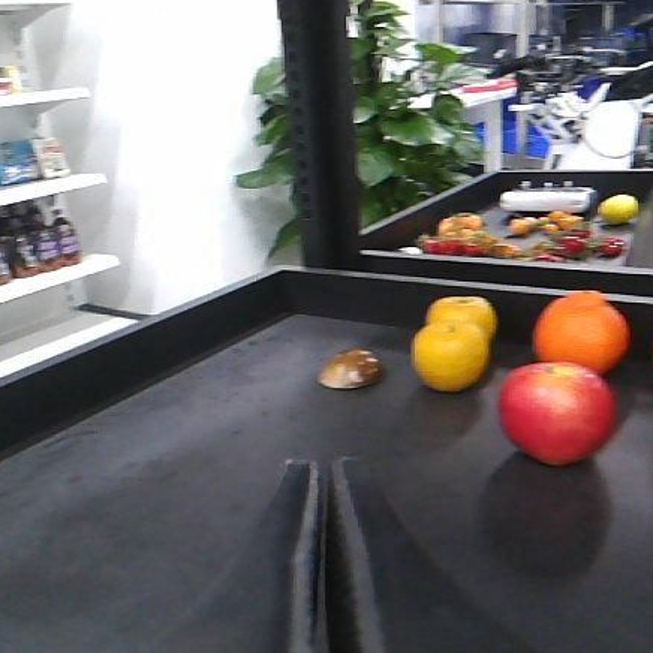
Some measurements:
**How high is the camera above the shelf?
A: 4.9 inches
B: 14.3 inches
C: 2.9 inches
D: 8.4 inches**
B

